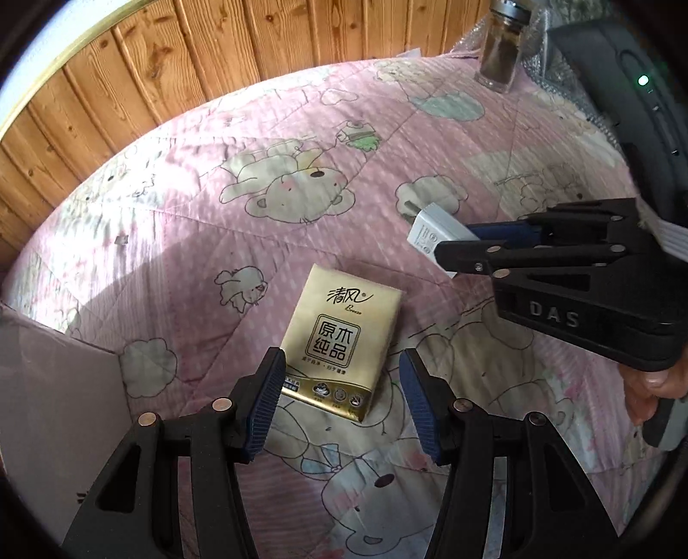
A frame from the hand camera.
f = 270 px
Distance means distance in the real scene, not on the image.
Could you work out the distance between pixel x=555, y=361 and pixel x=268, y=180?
approx. 0.266 m
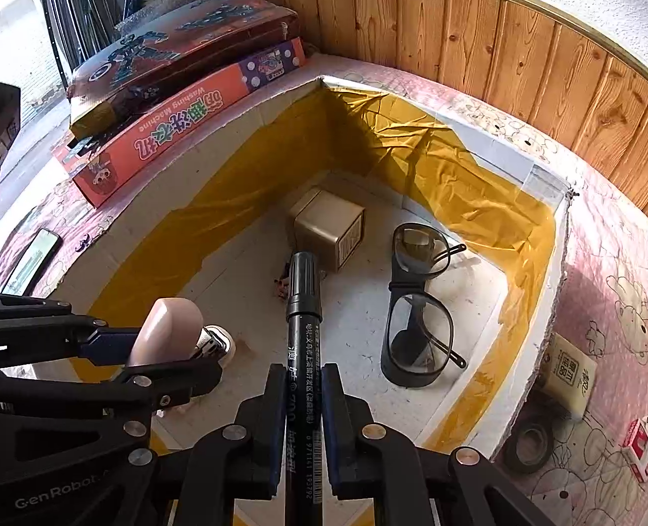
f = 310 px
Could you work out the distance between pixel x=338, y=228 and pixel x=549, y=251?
approx. 0.153 m
